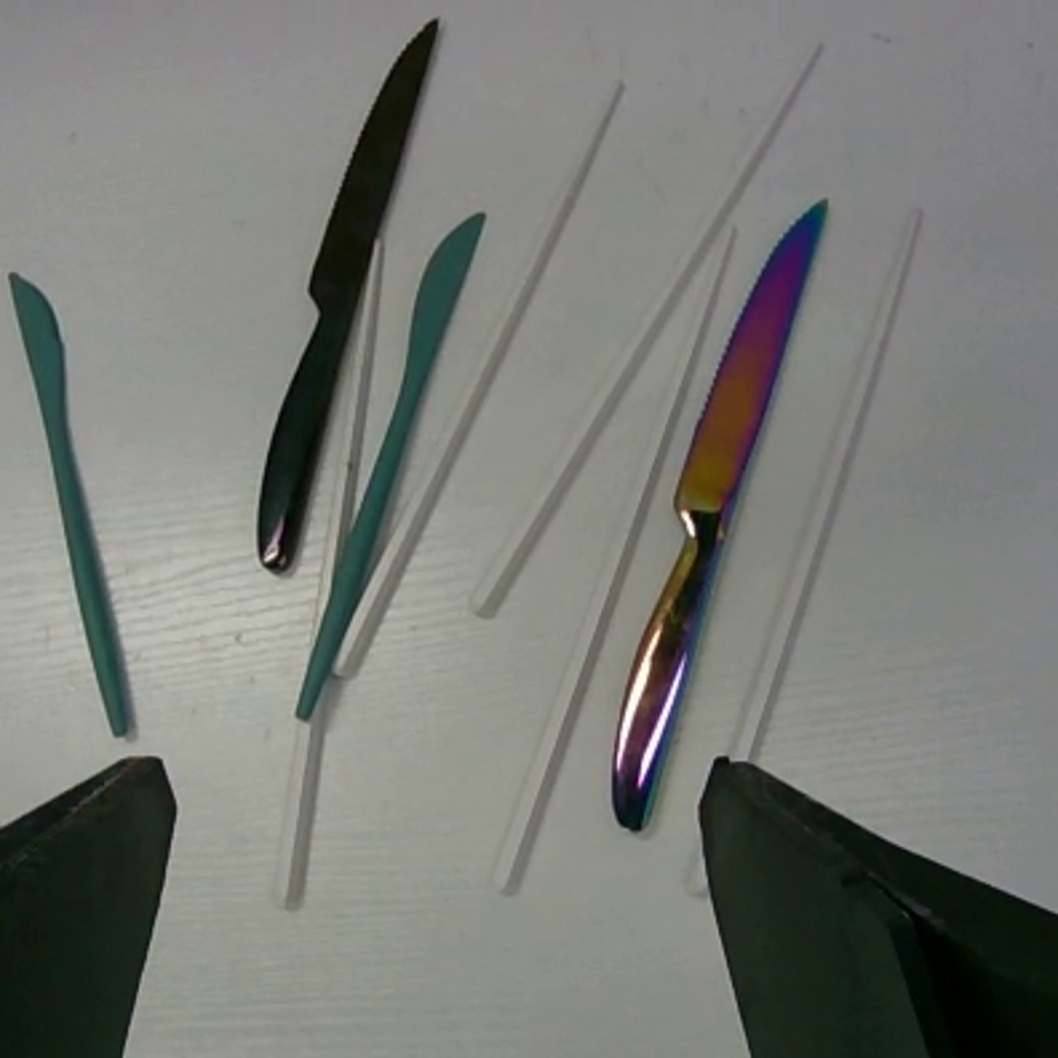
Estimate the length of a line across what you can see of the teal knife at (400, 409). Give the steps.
Actual size ≈ 18.0 cm
Edge pixels: (300, 716), (461, 226)
Apparent size = √((461 − 300)² + (716 − 226)²) = 516 px
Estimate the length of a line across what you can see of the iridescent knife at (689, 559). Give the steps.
Actual size ≈ 19.8 cm
Edge pixels: (615, 814), (786, 232)
Apparent size = √((786 − 615)² + (814 − 232)²) = 607 px
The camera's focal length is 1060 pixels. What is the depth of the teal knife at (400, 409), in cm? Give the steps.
Depth = focal length × actual size / apparent size = 1060 × 18.0 / 516 = 37.0 cm
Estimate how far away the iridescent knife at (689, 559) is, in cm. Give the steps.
Depth = focal length × actual size / apparent size = 1060 × 19.8 / 607 = 34.6 cm
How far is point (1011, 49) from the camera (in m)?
0.345
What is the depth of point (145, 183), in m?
0.398
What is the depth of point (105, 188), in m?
0.401
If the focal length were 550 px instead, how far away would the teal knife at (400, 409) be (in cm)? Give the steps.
Depth = focal length × actual size / apparent size = 550 × 18.0 / 516 = 19.2 cm
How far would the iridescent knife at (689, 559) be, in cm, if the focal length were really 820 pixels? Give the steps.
Depth = focal length × actual size / apparent size = 820 × 19.8 / 607 = 26.7 cm
